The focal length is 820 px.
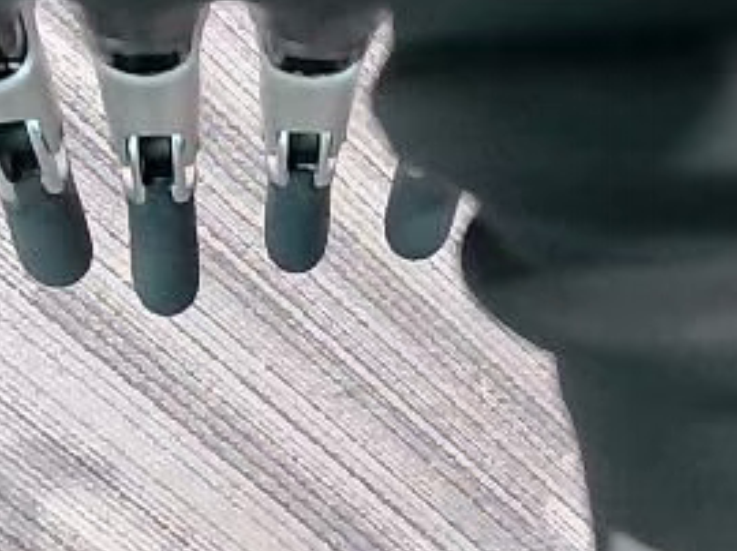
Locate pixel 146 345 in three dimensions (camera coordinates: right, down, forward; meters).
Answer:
(-0.111, 0.034, 0.396)

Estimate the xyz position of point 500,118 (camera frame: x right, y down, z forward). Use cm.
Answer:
(0.7, -0.9, 5.2)

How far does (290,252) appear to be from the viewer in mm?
187

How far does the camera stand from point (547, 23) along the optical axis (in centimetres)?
5.0

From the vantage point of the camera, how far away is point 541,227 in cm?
5.5

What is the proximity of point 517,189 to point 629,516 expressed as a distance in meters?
0.024

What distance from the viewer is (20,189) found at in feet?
0.459

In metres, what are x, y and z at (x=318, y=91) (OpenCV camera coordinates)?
(-0.009, -0.031, 0.147)

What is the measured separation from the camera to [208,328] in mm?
415

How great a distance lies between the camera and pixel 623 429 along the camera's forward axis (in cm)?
5.7

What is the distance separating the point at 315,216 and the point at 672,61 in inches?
5.30

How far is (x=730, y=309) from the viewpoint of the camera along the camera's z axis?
0.165ft

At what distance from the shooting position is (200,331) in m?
0.412

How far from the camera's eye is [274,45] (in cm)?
13.7
